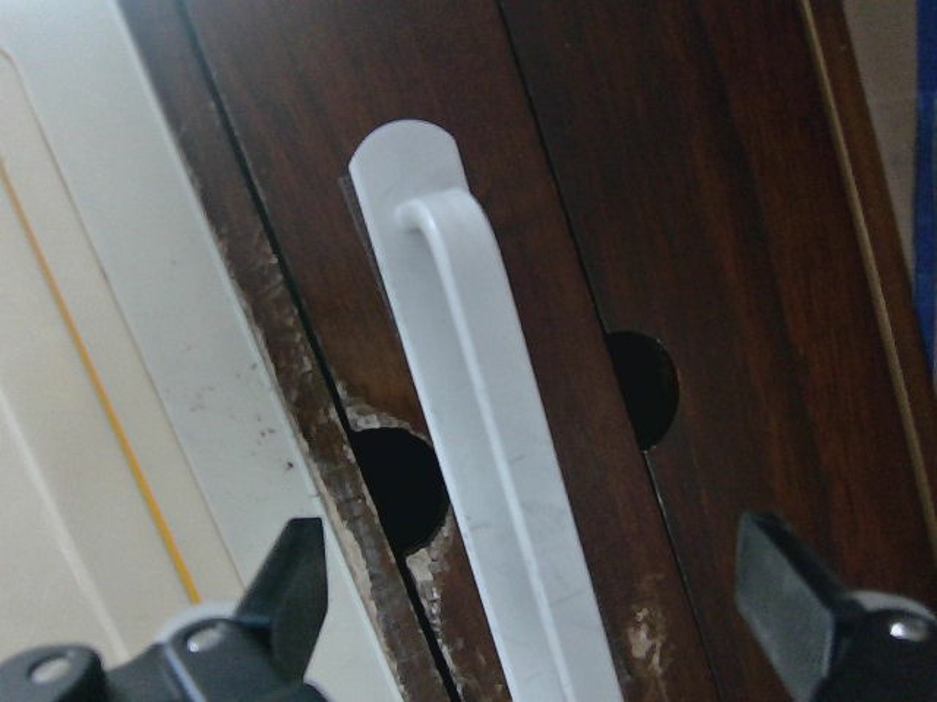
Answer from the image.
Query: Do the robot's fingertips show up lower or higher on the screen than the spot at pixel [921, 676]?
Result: higher
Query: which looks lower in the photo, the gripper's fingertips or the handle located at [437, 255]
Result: the gripper's fingertips
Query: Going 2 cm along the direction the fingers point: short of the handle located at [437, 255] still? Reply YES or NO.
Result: NO
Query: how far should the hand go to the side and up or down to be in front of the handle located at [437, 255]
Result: left: 2.2 cm, then up: 5.9 cm
